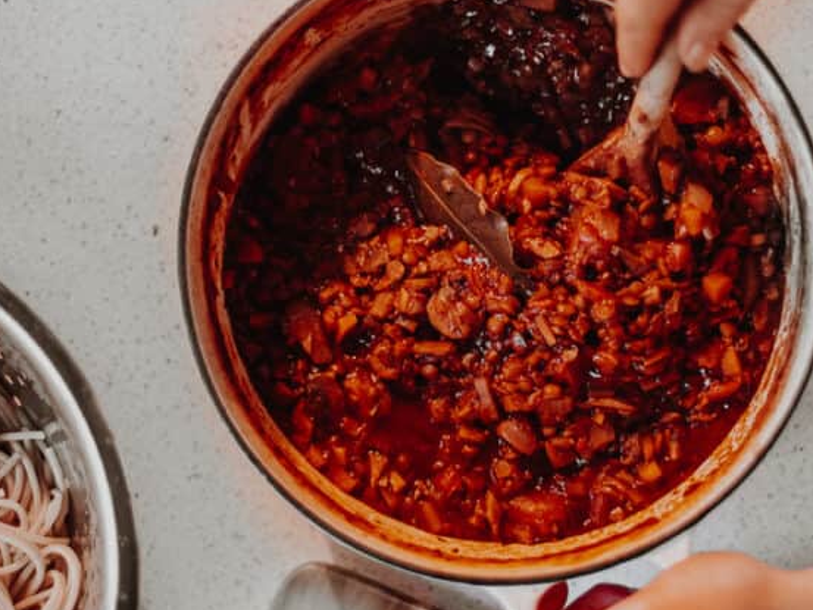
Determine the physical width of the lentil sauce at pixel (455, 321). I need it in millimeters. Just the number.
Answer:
213
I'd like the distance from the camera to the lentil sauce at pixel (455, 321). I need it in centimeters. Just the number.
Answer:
66.0
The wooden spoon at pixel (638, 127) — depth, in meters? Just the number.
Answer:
0.625
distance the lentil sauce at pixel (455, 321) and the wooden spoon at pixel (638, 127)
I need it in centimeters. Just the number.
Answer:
10.2
